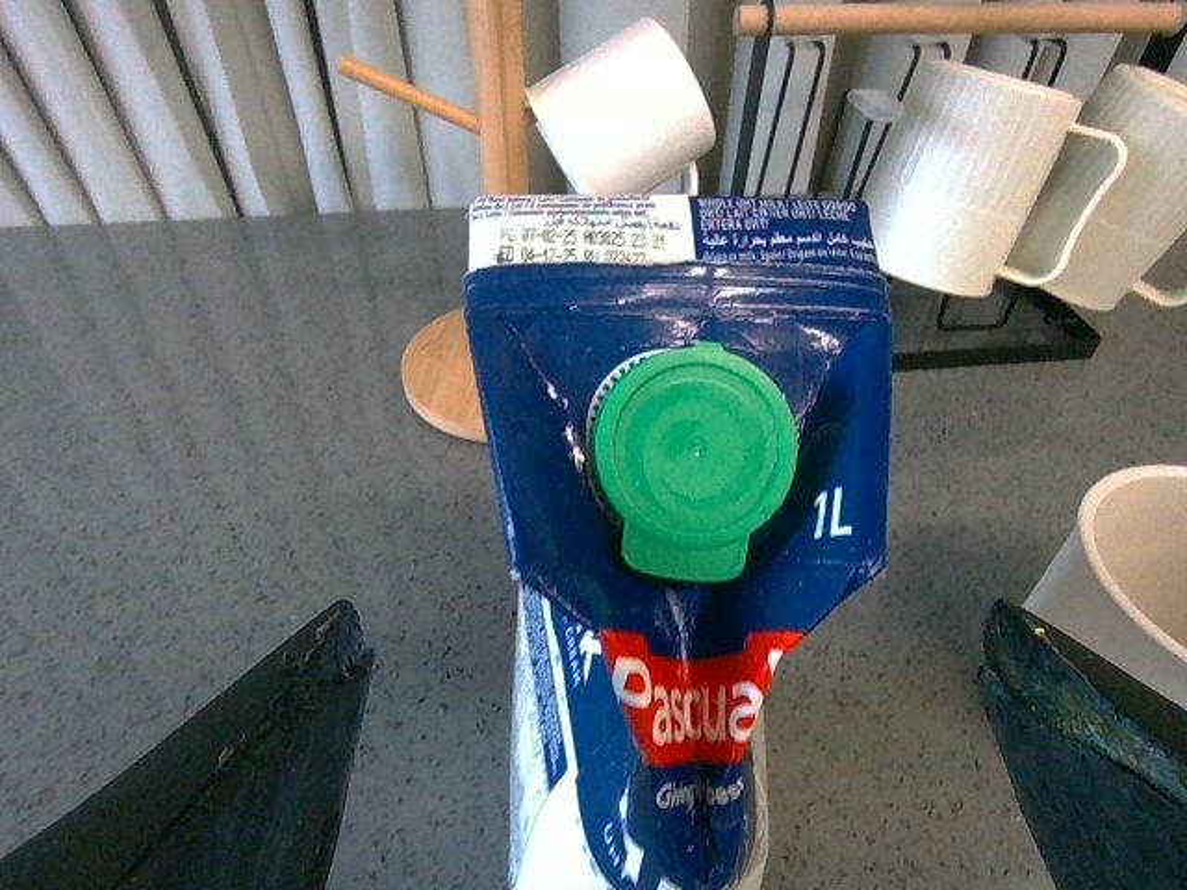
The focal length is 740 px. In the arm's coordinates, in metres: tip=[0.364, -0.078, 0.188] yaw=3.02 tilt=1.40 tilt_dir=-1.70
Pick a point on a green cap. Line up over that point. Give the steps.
Green cap: at (694, 436)
Going straight down, the gripper lands at: (658, 618)
Gap right in the picture: about 0.004 m
Gap up in the picture: about 0.016 m
Picture right, in the arm's axes = (cos(yaw), sin(yaw)) = (cos(3.02), sin(3.02)) = (-0.993, 0.121)
Picture up, in the arm's axes = (-sin(yaw), cos(yaw)) = (-0.121, -0.993)
Move = gap right * picture right + gap up * picture up = 0.004 * (-0.993, 0.121) + 0.016 * (-0.121, -0.993) = (-0.006, -0.015) m
Target = tip + move = (0.364, -0.078) + (-0.006, -0.015) = (0.358, -0.093) m
Length of the move = sqrt((-0.006)^2 + (-0.015)^2) = 0.016 m
Lined up before moving (within 0.02 m)? 0.016 < 0.02, so yes
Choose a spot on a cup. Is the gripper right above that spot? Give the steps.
Cup: at (970, 152)
Going straight down, the gripper lands at: (658, 618)
Gap right in the picture: about 0.166 m
Gap up in the picture: about 0.285 m
Picture right, in the arm's axes = (cos(yaw), sin(yaw)) = (cos(3.02), sin(3.02)) = (-0.993, 0.121)
Picture up, in the arm's axes = (-sin(yaw), cos(yaw)) = (-0.121, -0.993)
Move = gap right * picture right + gap up * picture up = 0.166 * (-0.993, 0.121) + 0.285 * (-0.121, -0.993) = (-0.199, -0.263) m
Target = tip + move = (0.364, -0.078) + (-0.199, -0.263) = (0.165, -0.341) m
Length of the move = sqrt((-0.199)^2 + (-0.263)^2) = 0.330 m
Lined up (within 0.02 m)? 0.330 >= 0.02, so no
